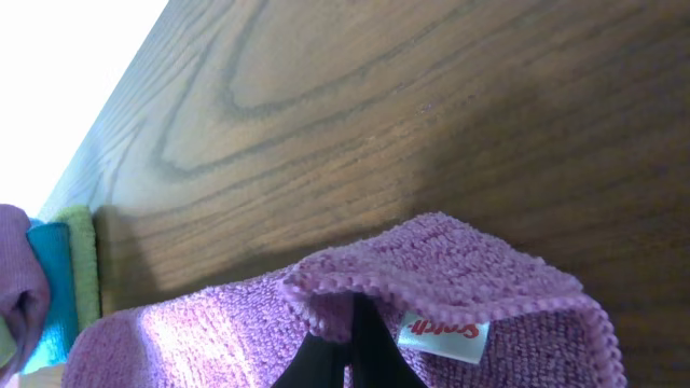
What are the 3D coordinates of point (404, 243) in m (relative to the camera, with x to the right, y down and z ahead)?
(0.016, 0.013, 0.088)

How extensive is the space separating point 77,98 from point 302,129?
1.160ft

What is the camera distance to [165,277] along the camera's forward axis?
221 millimetres

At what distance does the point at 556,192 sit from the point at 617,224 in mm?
13

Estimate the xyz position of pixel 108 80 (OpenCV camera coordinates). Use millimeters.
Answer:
(-226, -109, 335)

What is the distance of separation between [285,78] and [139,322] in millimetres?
176

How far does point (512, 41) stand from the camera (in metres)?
0.086

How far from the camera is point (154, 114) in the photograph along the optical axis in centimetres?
24.3

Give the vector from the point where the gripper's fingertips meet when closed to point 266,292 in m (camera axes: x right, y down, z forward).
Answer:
(-0.028, 0.003, 0.038)

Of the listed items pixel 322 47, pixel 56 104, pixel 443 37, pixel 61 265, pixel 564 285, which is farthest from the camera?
pixel 56 104

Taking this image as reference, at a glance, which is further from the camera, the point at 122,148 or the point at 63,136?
the point at 63,136

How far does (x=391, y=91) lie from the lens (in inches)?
4.31

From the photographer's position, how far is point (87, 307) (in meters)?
0.306

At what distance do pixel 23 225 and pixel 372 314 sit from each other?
1.225 ft

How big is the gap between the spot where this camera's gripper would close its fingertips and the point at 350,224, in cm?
3.4

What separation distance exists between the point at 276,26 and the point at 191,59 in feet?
0.269

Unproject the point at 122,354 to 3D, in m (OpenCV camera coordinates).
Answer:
(-0.136, 0.100, 0.214)

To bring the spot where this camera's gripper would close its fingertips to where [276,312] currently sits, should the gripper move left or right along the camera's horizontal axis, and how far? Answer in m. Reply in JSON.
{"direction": "left", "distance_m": 0.024}

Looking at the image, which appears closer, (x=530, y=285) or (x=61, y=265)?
(x=530, y=285)

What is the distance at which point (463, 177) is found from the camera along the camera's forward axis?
0.307 ft

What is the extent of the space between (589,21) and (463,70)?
2.9cm

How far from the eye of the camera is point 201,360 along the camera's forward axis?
0.526 ft

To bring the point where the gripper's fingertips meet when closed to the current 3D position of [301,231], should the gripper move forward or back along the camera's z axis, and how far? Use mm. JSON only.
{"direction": "forward", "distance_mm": 41}

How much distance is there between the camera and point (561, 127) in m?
0.079

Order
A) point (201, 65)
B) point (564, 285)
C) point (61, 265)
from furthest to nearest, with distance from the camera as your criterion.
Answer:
point (61, 265)
point (201, 65)
point (564, 285)

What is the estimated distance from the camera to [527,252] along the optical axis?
0.269 ft

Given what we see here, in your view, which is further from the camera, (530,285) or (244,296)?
(244,296)
